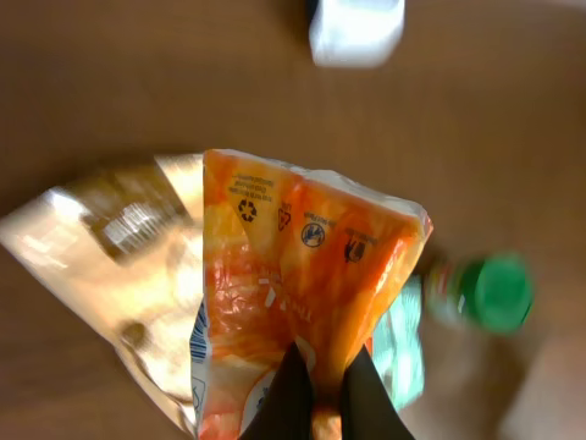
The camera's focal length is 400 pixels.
In terms of depth, which comes first from the camera: the spot at <263, 337> or the spot at <72, 128>?
Answer: The spot at <263, 337>
what depth is the spot at <491, 273> at
Measure in centimeters. No need to be exact.
Answer: Approx. 34 centimeters
Tell me if the spot at <343, 219> is beyond 10 centimeters from the camera. True or false?
Answer: False
